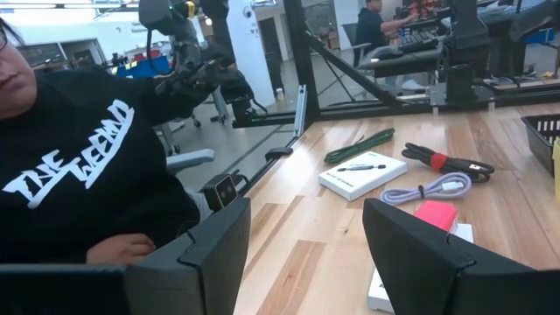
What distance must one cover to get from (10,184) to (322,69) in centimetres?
66.1

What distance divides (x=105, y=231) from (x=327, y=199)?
340mm

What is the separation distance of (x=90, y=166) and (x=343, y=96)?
0.620 m

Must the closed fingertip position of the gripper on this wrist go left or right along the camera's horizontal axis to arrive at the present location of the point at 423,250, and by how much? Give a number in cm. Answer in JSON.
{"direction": "right", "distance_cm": 2.5}

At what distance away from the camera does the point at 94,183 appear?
1.373ft

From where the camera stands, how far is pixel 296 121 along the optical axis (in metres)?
0.739

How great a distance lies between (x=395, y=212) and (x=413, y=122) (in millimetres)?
619

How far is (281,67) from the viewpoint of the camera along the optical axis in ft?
11.494

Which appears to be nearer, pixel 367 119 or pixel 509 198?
pixel 509 198

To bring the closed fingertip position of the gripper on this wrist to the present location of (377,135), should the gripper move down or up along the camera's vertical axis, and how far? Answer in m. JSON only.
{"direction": "up", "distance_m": 0.068}

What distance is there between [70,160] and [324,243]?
376 millimetres

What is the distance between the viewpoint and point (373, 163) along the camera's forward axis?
0.471 m

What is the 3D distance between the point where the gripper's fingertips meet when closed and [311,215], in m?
0.305

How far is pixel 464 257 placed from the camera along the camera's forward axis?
0.062m

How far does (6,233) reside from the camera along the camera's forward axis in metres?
0.354

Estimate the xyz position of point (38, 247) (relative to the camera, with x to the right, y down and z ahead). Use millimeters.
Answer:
(-322, 117, 373)

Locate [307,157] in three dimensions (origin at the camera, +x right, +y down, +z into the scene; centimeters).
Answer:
(5.6, -0.4, 59.7)

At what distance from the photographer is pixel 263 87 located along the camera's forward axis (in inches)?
131.20

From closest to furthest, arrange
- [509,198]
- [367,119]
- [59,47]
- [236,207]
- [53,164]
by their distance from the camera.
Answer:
[236,207], [509,198], [53,164], [367,119], [59,47]

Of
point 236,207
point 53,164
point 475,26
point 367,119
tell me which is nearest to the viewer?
point 236,207

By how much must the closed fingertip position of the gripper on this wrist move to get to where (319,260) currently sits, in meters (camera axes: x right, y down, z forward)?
(0.034, 0.098, 0.216)

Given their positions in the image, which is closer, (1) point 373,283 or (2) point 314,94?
(1) point 373,283

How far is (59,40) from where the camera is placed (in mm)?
3227

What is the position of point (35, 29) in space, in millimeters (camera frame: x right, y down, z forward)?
(-2711, -1432, 3107)

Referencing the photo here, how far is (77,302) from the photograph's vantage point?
36 mm

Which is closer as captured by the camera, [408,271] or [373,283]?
[408,271]

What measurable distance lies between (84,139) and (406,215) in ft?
1.581
